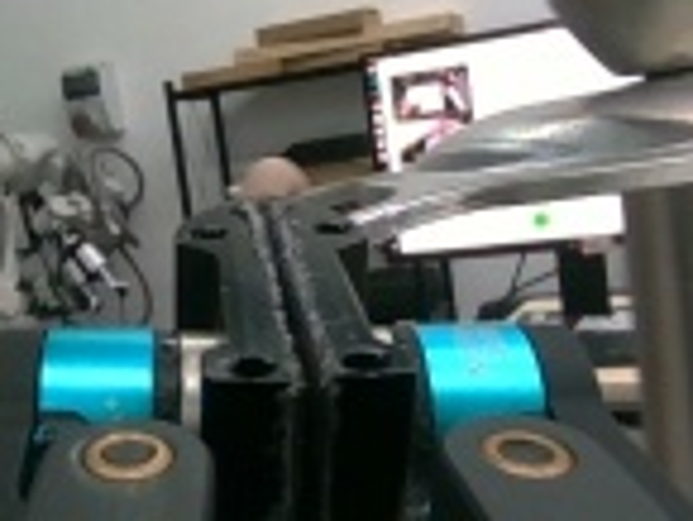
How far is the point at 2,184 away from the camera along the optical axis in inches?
115.01

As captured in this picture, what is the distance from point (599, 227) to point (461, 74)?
1.044 feet

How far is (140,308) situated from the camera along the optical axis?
3231mm

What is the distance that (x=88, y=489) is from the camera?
6.6cm

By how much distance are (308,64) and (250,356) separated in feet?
9.63

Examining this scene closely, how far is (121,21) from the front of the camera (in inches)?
128.00

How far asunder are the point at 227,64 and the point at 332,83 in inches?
12.32

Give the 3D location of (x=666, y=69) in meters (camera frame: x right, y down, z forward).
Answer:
(0.039, -0.024, 0.138)

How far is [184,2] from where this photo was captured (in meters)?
3.18

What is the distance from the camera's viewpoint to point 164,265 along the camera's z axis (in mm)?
3295

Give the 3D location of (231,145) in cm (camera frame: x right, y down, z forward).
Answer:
(-36.3, -35.6, 321.5)

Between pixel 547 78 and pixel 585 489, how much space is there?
162.7cm

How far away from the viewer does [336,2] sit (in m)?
3.02

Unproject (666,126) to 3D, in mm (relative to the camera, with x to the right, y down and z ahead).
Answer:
(37, -16, 132)

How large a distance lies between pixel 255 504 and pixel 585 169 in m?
0.07

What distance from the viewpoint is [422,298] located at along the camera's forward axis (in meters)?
2.79

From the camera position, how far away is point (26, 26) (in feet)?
10.99
